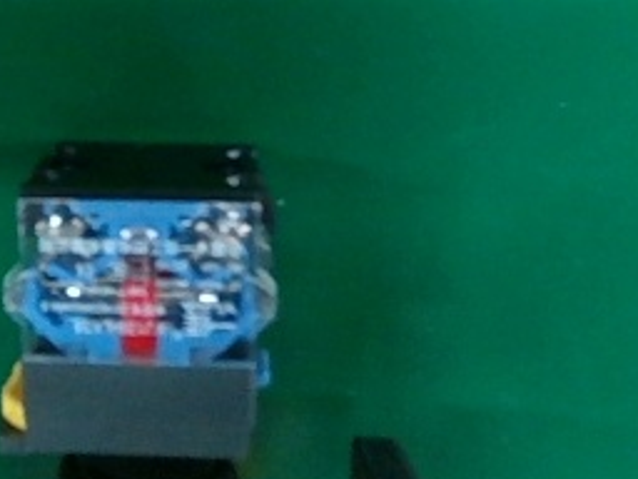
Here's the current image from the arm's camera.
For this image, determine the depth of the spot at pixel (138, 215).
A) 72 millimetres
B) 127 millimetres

B)

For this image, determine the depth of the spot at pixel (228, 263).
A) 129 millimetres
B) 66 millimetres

A)

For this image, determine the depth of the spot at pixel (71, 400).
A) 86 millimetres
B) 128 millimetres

B)

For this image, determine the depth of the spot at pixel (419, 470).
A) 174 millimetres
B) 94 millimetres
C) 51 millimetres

A)

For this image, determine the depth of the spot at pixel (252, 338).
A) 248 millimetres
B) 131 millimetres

B)

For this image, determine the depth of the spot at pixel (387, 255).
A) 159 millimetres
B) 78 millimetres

A)

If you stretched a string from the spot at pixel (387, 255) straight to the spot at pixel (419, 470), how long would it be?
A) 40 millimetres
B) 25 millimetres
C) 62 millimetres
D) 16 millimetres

A)

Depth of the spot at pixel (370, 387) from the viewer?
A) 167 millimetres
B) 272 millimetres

A)

